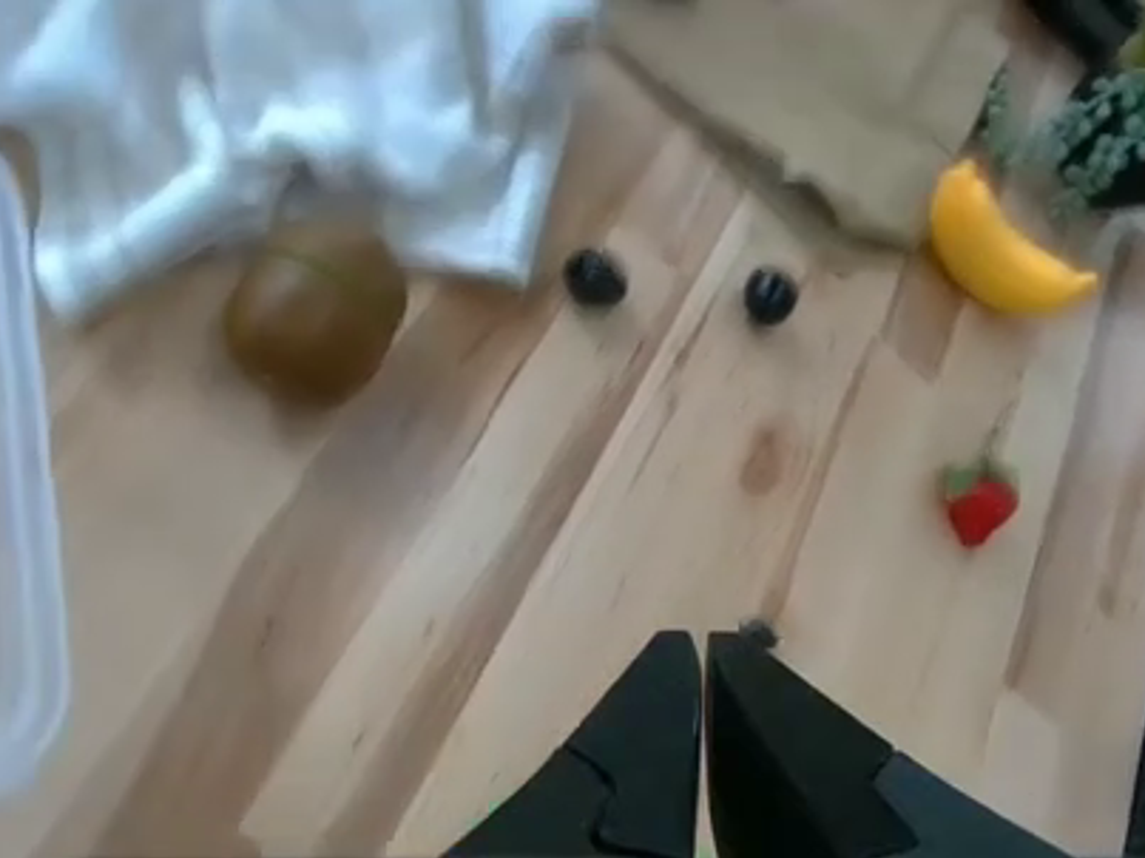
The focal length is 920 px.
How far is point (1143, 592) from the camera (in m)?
0.502
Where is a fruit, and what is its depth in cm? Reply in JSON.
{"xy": [1012, 274], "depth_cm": 47.8}
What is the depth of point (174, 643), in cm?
28.8
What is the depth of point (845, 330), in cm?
45.2
